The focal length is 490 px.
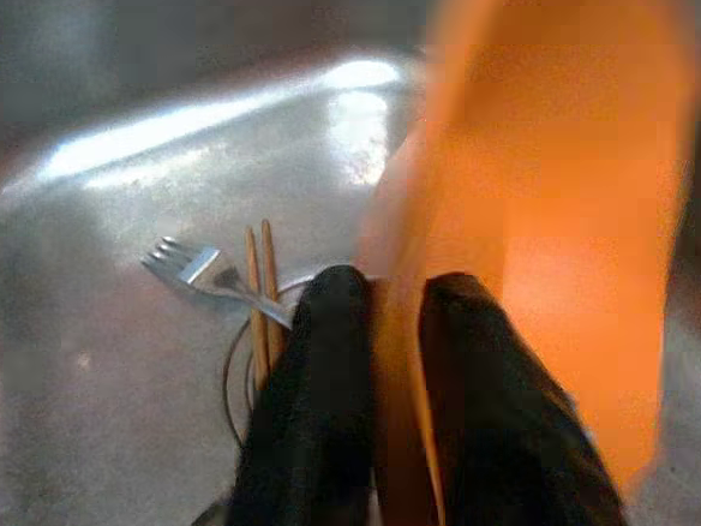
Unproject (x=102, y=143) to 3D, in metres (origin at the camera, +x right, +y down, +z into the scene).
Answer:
(-0.129, -0.062, 0.253)

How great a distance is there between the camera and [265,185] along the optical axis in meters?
0.271

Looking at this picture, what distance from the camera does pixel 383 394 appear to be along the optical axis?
0.073m

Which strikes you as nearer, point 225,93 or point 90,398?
point 90,398

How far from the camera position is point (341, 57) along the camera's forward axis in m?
0.280

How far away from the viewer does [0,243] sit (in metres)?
0.228

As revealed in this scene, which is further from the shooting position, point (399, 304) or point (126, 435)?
point (126, 435)

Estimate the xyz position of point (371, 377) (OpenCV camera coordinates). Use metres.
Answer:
(0.003, 0.016, 0.067)

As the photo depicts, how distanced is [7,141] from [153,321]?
0.351ft

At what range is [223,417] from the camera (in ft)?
0.702

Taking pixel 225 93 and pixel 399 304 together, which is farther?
pixel 225 93

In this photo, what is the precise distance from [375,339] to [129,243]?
0.212m

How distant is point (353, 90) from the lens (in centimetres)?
29.1

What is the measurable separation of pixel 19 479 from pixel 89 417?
0.031m

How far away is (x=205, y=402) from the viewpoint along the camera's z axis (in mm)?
217

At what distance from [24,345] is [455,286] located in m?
0.214

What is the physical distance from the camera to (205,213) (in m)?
0.261

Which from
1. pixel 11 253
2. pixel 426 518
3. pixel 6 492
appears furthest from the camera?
pixel 11 253

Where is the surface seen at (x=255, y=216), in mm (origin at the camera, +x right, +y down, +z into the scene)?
(-51, -25, 262)

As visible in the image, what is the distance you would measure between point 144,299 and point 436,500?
0.203 metres

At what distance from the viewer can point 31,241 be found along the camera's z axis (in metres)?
0.236

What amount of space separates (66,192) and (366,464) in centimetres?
24.3

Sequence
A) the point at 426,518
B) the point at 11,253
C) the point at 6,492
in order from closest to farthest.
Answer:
1. the point at 426,518
2. the point at 6,492
3. the point at 11,253
